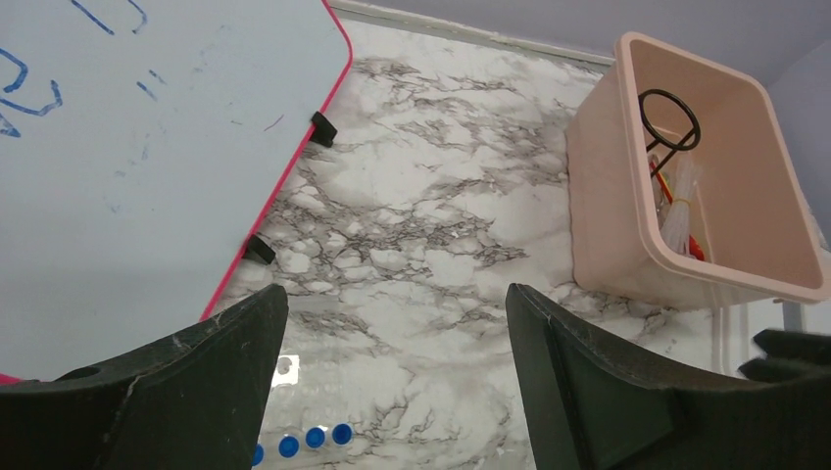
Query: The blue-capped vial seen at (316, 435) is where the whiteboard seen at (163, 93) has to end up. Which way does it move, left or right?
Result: Right
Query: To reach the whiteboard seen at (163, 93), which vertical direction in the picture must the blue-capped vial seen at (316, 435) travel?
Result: Up
